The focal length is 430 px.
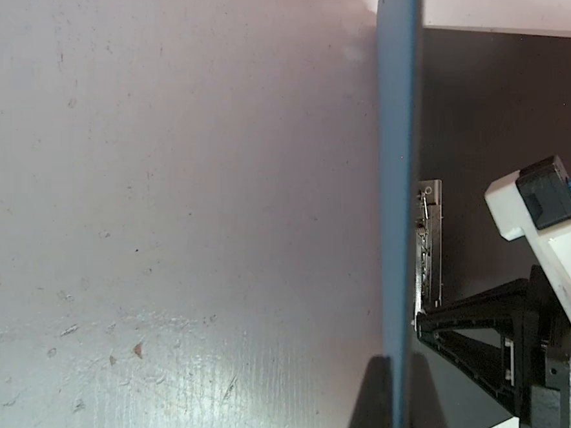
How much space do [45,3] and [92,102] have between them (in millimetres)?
48

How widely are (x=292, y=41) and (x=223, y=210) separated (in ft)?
0.339

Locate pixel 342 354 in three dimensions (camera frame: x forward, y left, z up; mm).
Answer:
(312, -42, -88)

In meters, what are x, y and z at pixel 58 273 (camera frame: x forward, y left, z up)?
(0.257, 0.109, -0.024)

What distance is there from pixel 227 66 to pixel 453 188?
182 millimetres

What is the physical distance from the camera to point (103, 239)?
0.847 feet

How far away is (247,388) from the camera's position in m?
0.297

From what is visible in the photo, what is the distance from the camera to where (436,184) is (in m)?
0.306

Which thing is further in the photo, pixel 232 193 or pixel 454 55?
pixel 454 55

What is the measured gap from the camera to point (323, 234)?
0.291 metres

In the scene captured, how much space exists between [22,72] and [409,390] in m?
0.231

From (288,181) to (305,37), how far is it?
0.085 m

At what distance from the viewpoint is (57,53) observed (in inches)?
9.25

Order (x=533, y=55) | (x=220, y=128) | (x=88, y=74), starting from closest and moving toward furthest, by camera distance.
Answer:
(x=88, y=74) < (x=220, y=128) < (x=533, y=55)

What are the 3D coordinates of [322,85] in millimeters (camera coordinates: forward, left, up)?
(272, -24, 77)

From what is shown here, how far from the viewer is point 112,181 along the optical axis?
0.831 ft

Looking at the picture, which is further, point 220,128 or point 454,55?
point 454,55

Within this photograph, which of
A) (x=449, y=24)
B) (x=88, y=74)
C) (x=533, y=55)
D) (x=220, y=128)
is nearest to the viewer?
(x=88, y=74)

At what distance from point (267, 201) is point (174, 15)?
111 millimetres

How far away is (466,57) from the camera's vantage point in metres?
0.296

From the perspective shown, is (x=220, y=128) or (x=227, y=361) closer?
(x=220, y=128)

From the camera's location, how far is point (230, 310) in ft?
0.932

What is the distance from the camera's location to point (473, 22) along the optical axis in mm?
291
